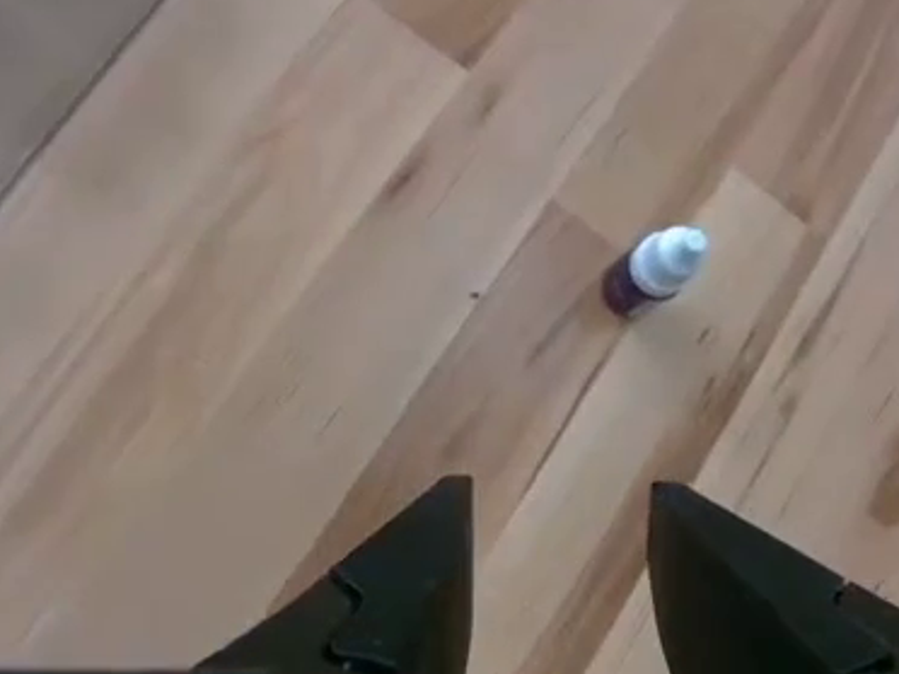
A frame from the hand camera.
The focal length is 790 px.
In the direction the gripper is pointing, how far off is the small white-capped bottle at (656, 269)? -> roughly 116 mm
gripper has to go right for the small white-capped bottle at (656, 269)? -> yep
